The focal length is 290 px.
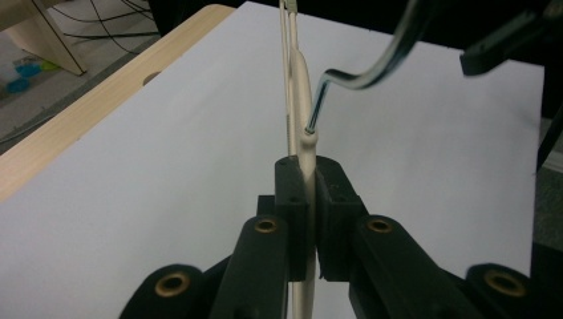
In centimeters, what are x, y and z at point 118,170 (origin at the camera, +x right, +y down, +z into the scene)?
(-18.9, 1.3, 33.4)

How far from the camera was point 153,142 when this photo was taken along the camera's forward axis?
0.358m

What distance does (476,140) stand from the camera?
1.147 feet

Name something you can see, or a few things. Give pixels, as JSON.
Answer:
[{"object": "metal hook", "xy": [359, 80]}]

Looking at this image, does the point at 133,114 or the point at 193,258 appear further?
the point at 133,114

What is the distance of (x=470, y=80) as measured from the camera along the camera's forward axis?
41.6 centimetres

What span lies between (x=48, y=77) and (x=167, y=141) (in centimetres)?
168.0

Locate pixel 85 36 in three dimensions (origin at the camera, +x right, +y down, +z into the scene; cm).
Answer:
(-119.8, -75.2, 174.6)

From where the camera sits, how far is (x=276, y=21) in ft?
1.714

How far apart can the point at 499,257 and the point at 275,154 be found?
0.800 ft

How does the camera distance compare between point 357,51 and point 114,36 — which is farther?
point 114,36

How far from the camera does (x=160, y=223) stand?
293 millimetres

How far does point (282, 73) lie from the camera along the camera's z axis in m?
0.432

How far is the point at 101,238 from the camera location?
286 millimetres

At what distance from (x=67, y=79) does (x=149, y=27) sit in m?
0.571

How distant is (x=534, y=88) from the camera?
1.321 feet

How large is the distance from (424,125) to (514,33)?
0.662 ft

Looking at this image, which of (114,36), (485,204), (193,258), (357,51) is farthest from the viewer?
(114,36)
